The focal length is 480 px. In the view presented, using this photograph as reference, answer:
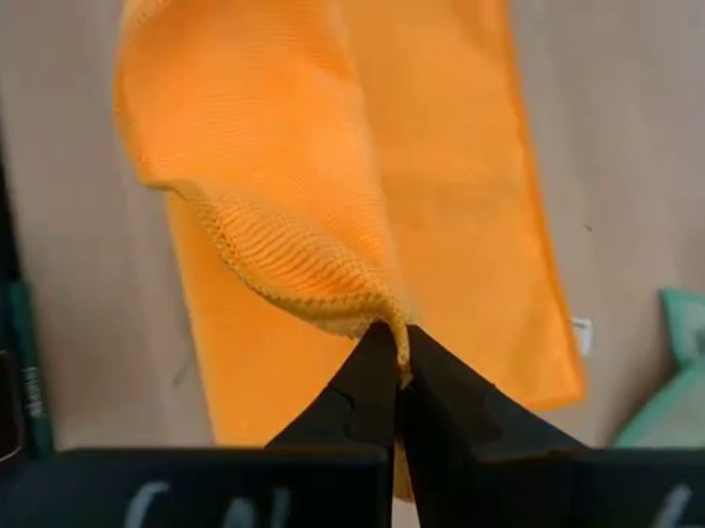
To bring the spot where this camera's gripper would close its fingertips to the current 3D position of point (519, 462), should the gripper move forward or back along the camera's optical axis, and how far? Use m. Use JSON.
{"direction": "back", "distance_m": 0.061}

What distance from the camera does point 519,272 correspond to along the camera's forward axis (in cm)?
25.3

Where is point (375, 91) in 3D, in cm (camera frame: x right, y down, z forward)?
(1.2, -8.9, 24.8)

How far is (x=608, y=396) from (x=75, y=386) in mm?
271

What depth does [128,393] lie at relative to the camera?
225mm

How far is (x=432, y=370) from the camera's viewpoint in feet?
0.264

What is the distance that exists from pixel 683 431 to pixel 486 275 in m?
0.124

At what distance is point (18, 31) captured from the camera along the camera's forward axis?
230mm

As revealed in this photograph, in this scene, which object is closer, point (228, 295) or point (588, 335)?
point (228, 295)

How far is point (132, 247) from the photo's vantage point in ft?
0.753

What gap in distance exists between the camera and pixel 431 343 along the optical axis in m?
0.093

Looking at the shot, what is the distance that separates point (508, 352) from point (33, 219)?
24.4 centimetres

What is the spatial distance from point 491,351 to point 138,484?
233 millimetres

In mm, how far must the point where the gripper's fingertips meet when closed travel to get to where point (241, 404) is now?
140

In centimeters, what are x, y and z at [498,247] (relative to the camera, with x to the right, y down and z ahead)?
(7.7, -0.9, 25.2)

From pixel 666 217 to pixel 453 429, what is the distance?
267 mm

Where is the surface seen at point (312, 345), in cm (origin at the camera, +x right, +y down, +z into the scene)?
(-1.9, 3.8, 22.5)

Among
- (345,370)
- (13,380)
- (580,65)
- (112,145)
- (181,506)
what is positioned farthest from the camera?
(580,65)

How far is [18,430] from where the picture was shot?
20.2cm

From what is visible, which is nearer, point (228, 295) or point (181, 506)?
point (181, 506)

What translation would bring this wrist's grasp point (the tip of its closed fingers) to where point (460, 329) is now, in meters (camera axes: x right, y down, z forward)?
(0.044, 0.015, 0.138)

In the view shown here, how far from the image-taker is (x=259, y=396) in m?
0.224

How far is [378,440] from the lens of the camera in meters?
0.059

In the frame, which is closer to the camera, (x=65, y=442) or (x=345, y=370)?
(x=345, y=370)

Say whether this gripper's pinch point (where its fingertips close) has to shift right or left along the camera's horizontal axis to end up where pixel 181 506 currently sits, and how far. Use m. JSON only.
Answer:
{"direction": "left", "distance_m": 0.025}

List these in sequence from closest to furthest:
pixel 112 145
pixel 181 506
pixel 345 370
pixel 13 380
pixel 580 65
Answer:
pixel 181 506 → pixel 345 370 → pixel 13 380 → pixel 112 145 → pixel 580 65

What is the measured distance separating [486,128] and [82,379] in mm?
237
